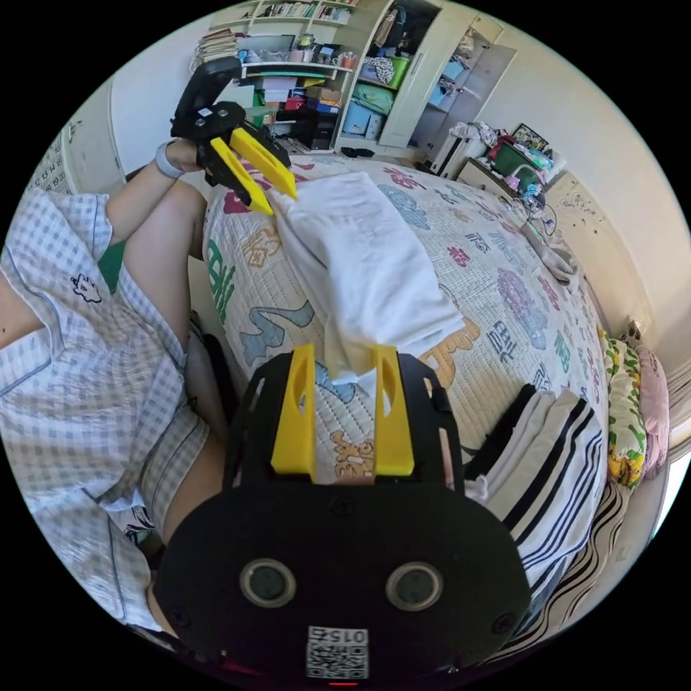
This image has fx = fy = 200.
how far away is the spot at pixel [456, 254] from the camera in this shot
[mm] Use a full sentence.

Seen from the camera, the spot at pixel [456, 254] lies at a depth of 333 mm.

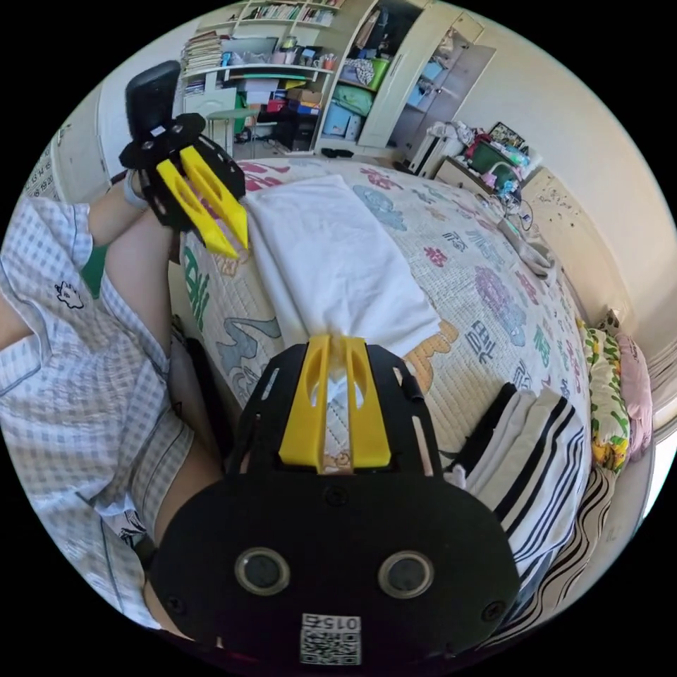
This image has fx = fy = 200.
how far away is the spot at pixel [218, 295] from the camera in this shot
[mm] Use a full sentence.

Seen from the camera, the spot at pixel [218, 295] lies at a depth of 230 mm.

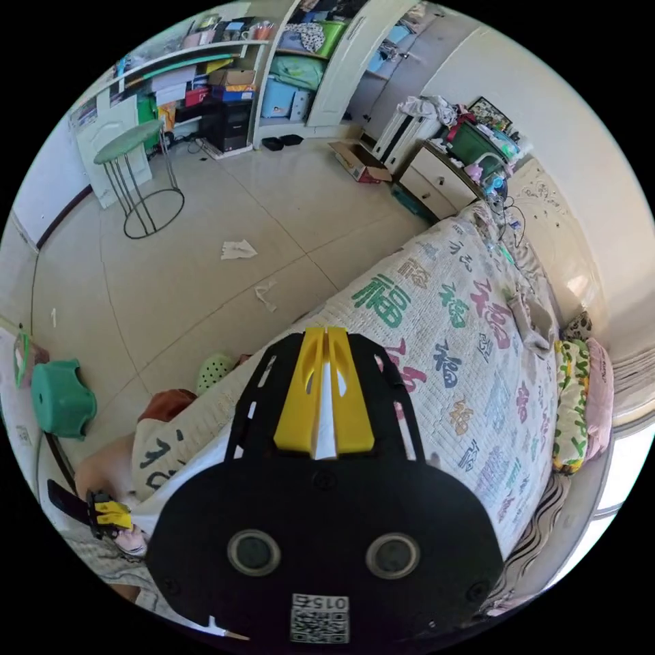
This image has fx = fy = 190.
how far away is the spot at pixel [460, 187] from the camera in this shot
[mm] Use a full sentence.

Seen from the camera, the spot at pixel [460, 187] lies at a depth of 901 mm.

